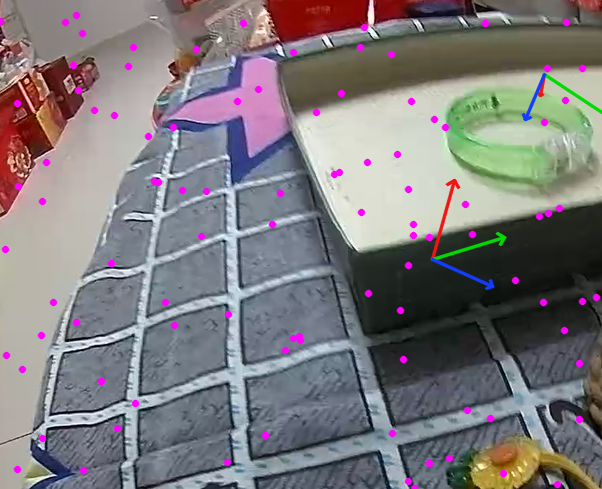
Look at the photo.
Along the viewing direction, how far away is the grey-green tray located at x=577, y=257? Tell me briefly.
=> Somewhere near 6 inches.
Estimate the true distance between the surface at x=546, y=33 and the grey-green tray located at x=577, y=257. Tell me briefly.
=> About 9 inches apart.
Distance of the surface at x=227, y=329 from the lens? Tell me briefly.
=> I'd say 7 inches.
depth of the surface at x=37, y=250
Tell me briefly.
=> 57 inches, roughly.
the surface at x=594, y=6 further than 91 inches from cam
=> No
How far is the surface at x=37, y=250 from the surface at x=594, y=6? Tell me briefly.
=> My estimate is 77 inches.
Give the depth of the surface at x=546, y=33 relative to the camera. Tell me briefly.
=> Around 12 inches.
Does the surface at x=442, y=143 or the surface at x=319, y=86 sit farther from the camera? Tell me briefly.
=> The surface at x=319, y=86 sits farther back.
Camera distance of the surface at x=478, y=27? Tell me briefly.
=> Approximately 12 inches.
